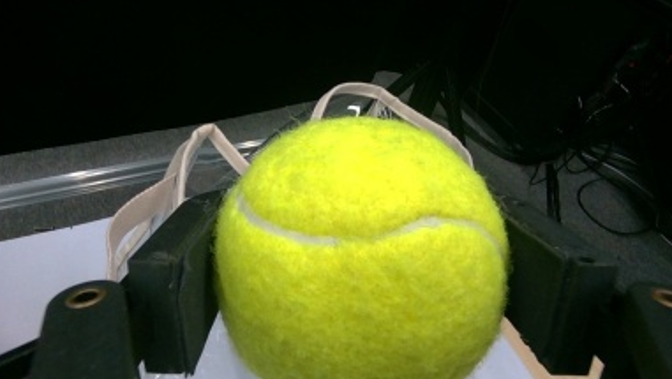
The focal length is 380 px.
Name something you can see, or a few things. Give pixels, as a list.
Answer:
- bag handles (177, 171)

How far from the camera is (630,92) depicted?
1594 millimetres

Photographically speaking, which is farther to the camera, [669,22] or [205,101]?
[205,101]

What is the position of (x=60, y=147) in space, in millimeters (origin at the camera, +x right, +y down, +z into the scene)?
(-894, -138, 1203)

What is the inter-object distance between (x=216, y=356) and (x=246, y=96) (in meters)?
1.150

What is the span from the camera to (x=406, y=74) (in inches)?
56.50

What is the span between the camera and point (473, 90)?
1.515 metres

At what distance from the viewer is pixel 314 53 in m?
1.352

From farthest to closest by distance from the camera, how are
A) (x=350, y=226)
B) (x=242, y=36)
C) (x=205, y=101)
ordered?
(x=205, y=101) > (x=242, y=36) > (x=350, y=226)

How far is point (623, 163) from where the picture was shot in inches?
65.48

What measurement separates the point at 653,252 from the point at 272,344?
1731 mm

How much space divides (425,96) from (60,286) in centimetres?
137.8

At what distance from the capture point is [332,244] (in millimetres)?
63

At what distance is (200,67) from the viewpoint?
119.8 centimetres

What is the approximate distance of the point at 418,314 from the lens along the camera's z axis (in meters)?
0.063

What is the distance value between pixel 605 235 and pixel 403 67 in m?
0.976

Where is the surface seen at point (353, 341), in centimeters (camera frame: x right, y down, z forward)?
(0.3, 2.5, 6.4)

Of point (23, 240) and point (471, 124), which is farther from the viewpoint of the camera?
point (471, 124)
